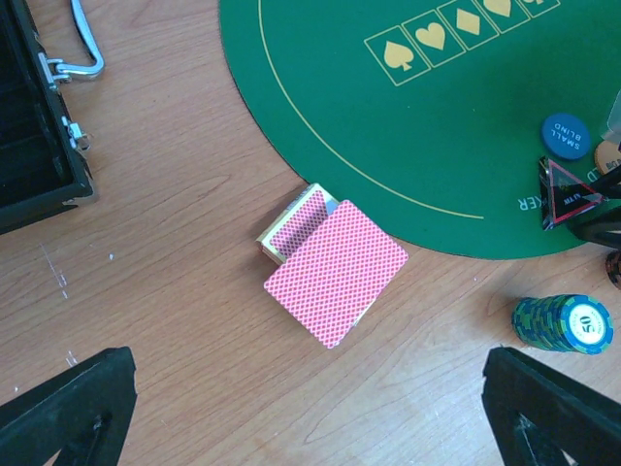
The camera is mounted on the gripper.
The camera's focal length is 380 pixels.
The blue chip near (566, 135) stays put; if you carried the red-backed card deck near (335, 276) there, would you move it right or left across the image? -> Right
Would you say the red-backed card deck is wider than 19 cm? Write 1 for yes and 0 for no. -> 0
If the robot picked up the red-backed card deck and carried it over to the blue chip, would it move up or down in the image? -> Up
